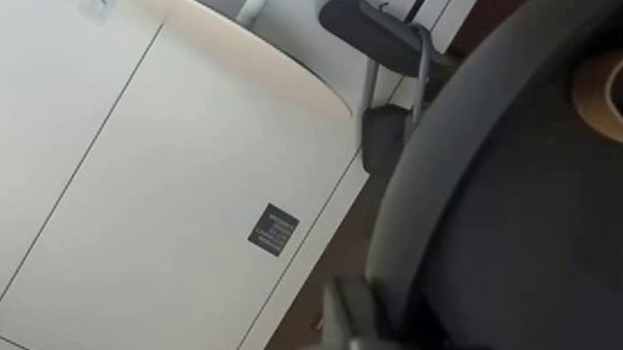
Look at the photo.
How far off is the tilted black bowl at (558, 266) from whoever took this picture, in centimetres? 21.0
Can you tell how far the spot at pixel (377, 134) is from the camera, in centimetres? 335.6
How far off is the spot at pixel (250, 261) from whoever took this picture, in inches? 132.6
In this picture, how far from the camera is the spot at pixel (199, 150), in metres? 3.242
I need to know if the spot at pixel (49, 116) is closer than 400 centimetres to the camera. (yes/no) Yes
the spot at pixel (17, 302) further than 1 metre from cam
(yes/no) Yes
